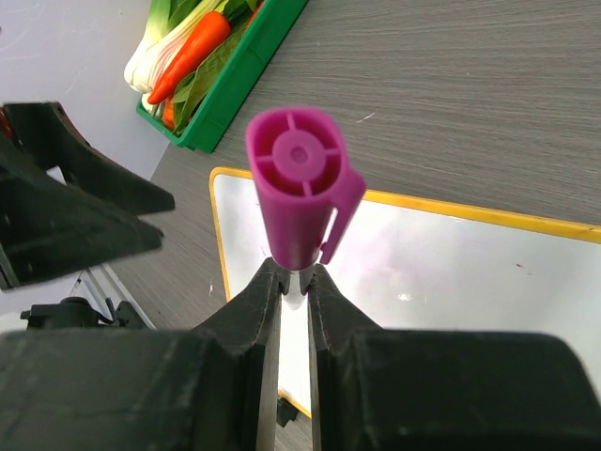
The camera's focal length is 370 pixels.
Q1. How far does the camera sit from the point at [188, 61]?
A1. approximately 21.9 in

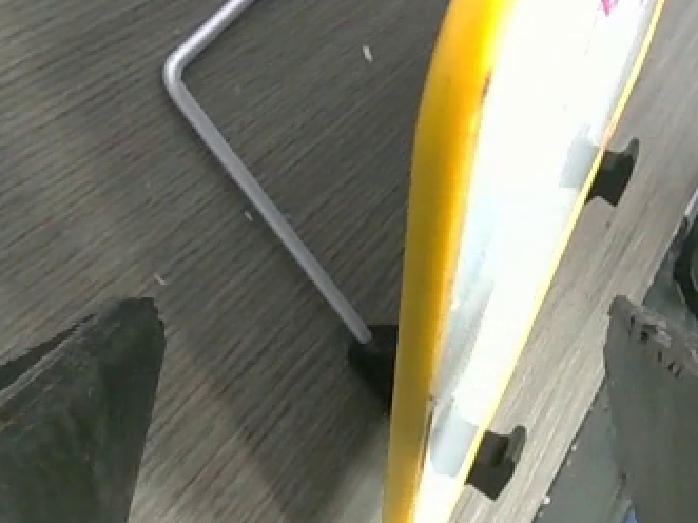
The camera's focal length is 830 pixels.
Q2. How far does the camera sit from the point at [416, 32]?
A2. approximately 11.9 in

